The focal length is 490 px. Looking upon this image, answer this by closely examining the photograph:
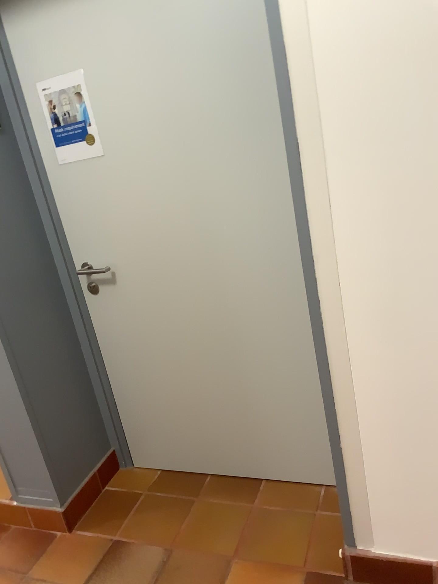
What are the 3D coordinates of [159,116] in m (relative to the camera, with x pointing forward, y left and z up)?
(1.66, 0.20, 0.58)

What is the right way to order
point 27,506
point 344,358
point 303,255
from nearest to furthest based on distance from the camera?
point 303,255
point 344,358
point 27,506

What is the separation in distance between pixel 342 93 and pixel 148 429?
65.5 inches

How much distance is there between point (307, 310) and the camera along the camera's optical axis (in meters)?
1.34

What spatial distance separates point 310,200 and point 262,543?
4.14 ft

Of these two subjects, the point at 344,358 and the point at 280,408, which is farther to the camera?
the point at 280,408

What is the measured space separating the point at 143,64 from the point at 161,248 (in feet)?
2.10

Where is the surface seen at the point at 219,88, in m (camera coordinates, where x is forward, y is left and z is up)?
(1.56, 0.00, 0.63)

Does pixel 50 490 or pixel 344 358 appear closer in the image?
pixel 344 358

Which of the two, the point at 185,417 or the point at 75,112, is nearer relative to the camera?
the point at 75,112

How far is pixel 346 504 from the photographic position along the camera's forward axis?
4.90 ft

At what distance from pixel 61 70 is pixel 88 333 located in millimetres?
1048

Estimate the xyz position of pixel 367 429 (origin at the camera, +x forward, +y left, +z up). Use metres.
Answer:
(1.36, -0.42, -0.40)

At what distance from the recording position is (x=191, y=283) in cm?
186

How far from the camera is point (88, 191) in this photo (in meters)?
1.88

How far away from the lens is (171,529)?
6.23 feet

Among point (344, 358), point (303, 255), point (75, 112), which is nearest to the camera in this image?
point (303, 255)

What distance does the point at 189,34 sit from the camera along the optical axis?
60.4 inches

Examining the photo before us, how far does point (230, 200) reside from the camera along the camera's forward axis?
169cm

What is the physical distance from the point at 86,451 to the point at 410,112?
186cm

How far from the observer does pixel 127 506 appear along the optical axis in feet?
6.76

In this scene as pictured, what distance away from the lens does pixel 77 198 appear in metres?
1.91

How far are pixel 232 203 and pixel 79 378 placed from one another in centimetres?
107
